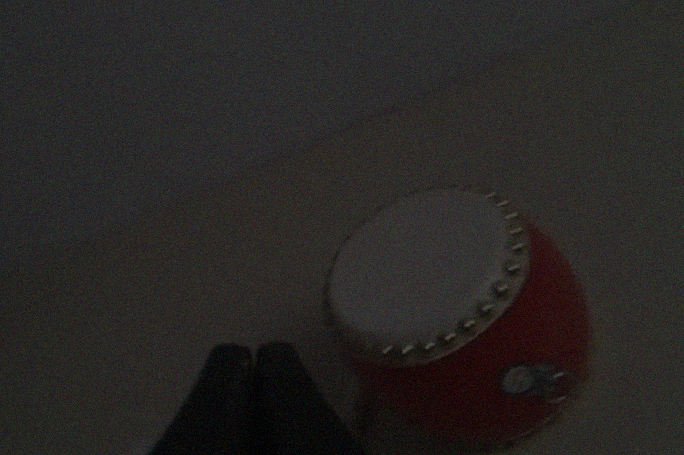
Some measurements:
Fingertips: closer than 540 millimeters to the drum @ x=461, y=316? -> Yes.
